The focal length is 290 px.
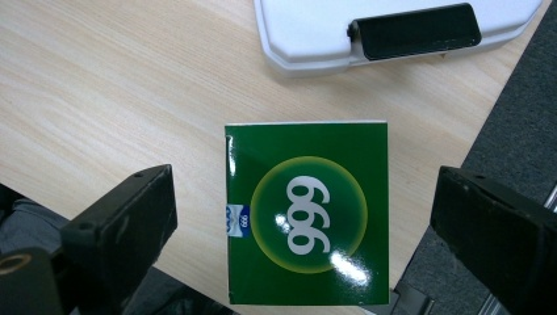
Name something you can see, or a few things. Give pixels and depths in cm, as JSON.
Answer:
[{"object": "green box", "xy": [309, 211], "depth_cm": 13.0}]

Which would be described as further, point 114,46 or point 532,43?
point 532,43

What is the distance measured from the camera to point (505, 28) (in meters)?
0.177

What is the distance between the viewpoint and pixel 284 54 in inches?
7.16

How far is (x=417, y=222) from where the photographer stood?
0.203 metres

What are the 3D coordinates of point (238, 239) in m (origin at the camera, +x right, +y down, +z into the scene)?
(-0.018, 0.038, 0.132)

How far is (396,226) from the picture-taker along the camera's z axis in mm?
204

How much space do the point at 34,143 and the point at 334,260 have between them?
0.235 m

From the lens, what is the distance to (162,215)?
8.6 cm

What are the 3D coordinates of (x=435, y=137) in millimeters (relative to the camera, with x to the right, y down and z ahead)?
(112, -14, 202)

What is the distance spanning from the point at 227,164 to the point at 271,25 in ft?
0.332

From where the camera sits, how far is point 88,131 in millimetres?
214

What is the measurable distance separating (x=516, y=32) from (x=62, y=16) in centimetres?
31.9

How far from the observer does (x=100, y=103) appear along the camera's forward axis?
0.213 m

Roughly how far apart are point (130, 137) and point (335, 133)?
0.523 ft

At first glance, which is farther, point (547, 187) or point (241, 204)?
point (547, 187)

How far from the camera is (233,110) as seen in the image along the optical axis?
0.685ft

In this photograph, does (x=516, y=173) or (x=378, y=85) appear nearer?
(x=378, y=85)
